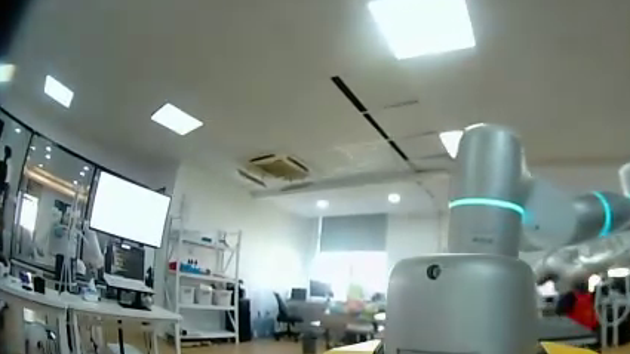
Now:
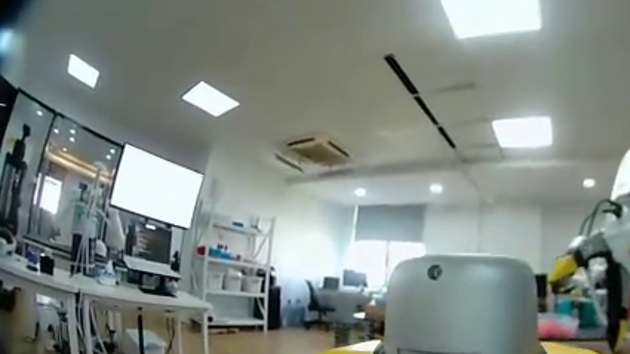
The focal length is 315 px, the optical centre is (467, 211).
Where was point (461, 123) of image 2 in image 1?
[410, 136]
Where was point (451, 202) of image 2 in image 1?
[409, 211]
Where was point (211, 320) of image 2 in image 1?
[184, 334]
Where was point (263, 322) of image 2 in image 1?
[234, 334]
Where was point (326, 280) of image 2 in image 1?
[294, 291]
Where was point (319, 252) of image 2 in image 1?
[285, 264]
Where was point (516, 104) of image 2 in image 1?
[460, 117]
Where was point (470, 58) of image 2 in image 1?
[411, 76]
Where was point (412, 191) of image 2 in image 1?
[372, 202]
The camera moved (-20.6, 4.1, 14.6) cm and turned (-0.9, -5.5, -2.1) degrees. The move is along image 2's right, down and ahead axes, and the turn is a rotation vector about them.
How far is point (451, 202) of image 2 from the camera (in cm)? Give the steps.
Match in image 1: (409, 211)
Lens distortion: small
Corrected for the turn = (409, 211) rotated by (0.9, 5.5, 2.1) degrees = (440, 205)
Disparity in x = 440 - 451 = -11 px
Pixels from centre = 440 - 467 = -27 px
Depth = (focal length * move right - pixels from centre * move ahead) / disparity = (315 * (-20.6) - (-27) * 14.6) / (-11) = (-6489 - (-394.2)) / (-11) = -6094.8 / (-11) = 554.1 cm
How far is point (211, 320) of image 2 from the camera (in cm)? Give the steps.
Match in image 1: (184, 334)
Lens distortion: too large to triangulate
Depth: about 291.6 cm
